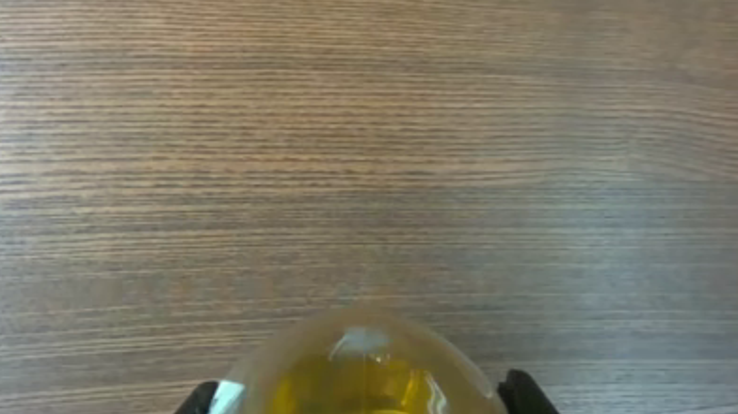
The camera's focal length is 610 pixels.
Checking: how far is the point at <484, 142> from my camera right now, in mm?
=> Estimated at 286 millimeters.
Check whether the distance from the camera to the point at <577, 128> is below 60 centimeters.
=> Yes.
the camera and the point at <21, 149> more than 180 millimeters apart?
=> Yes.
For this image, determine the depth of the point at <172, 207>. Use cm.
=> About 25.8 centimeters from the camera.
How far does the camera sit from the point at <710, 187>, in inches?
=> Somewhere near 12.3 inches.
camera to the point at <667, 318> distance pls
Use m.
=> About 0.311 meters.
